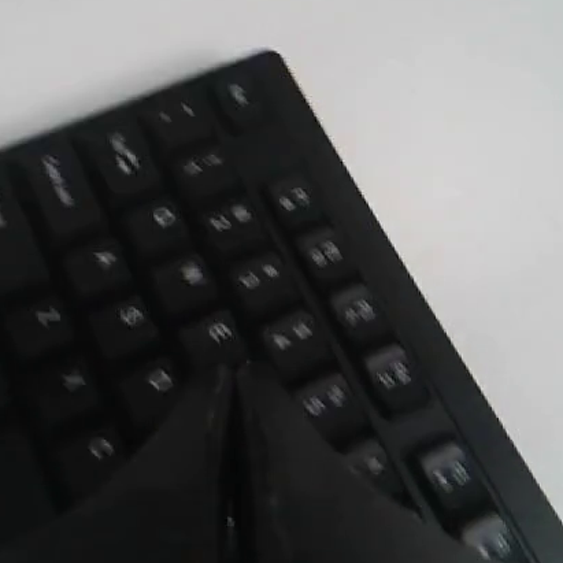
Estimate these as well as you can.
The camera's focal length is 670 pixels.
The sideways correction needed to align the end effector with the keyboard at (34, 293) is 4.9 centimeters left.
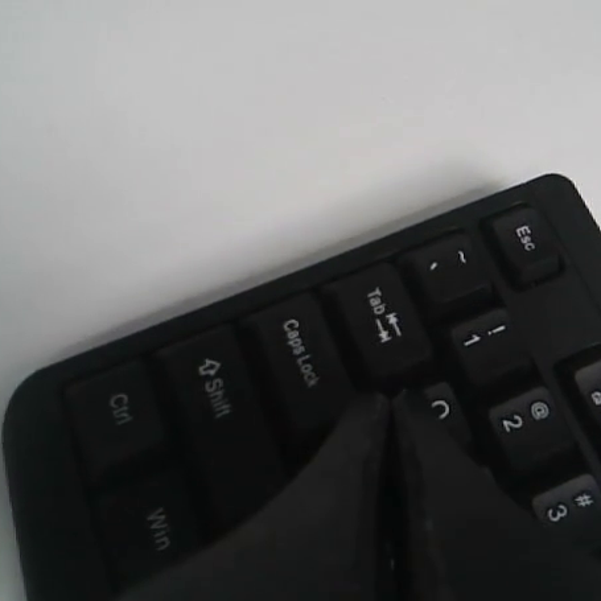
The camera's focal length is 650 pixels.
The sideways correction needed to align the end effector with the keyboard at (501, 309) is 2.5 centimeters right.
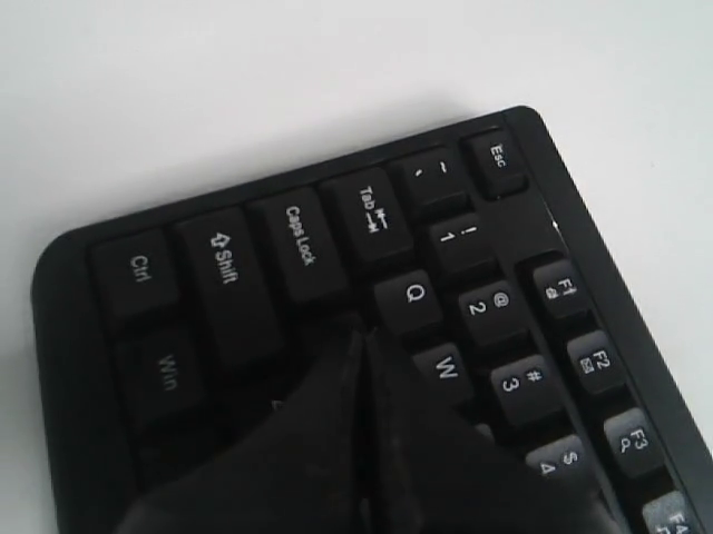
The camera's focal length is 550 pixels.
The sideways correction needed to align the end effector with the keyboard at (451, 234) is 2.3 centimeters right.
